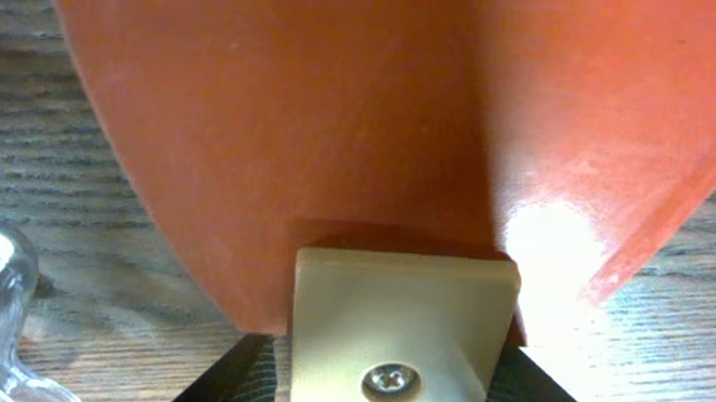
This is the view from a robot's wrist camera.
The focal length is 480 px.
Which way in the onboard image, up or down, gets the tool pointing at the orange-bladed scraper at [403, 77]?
up

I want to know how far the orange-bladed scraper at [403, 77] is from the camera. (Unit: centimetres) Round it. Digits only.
7

